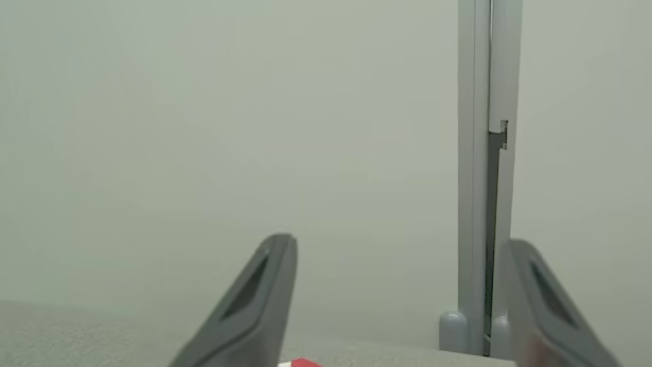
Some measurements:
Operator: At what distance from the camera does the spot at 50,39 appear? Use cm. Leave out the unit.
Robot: 80.3
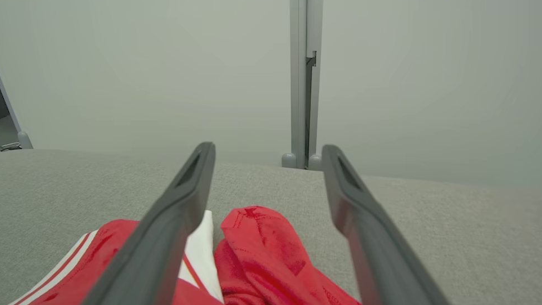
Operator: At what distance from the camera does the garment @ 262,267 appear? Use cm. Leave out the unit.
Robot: 19.7
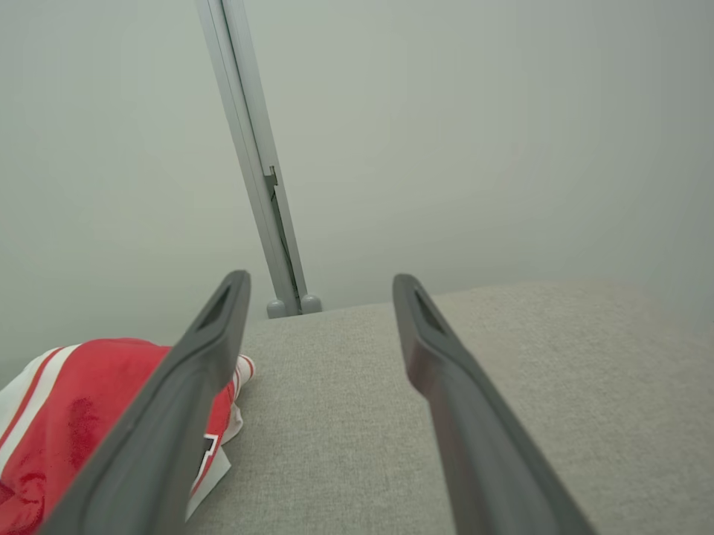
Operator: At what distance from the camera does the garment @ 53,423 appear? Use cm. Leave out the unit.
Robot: 15.9
